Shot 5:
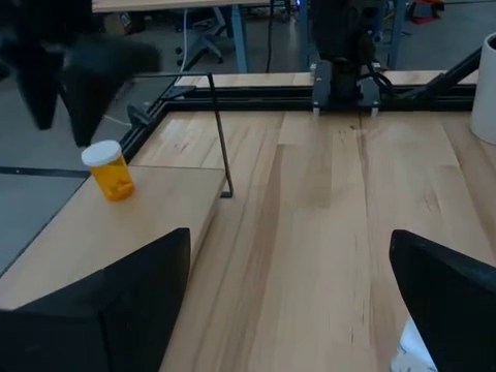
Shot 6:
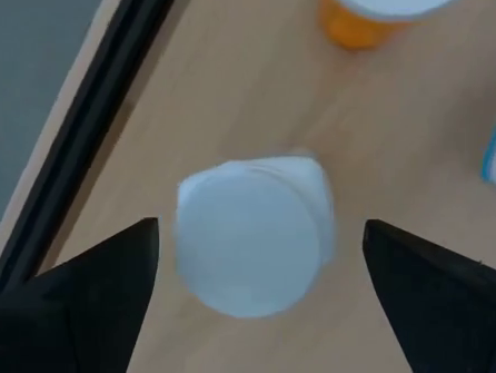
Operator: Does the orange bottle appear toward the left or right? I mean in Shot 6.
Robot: Right.
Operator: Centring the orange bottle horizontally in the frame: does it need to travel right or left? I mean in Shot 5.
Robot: Right.
